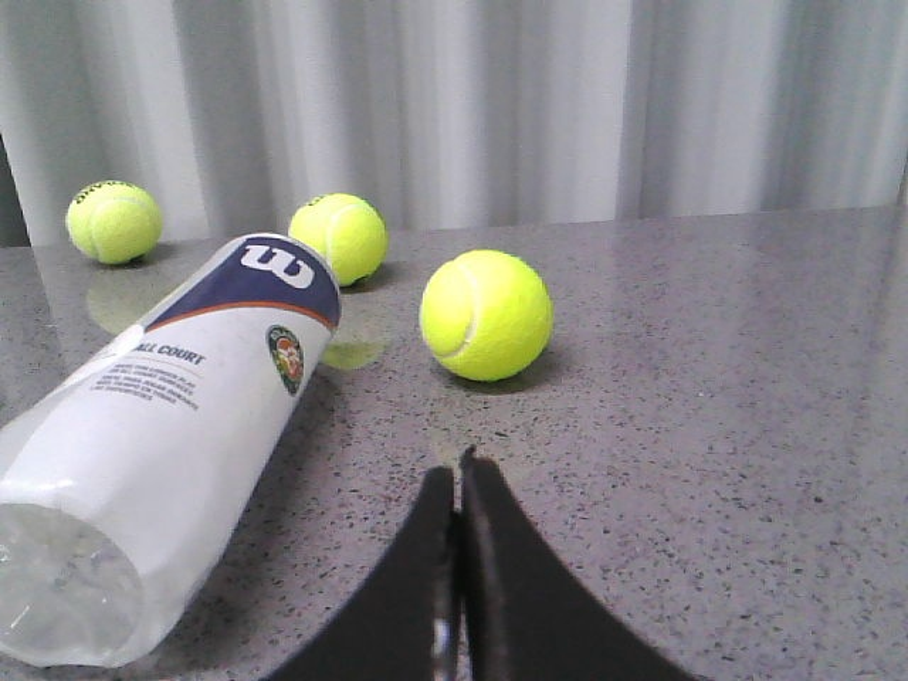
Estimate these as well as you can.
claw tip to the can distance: 4.5 in
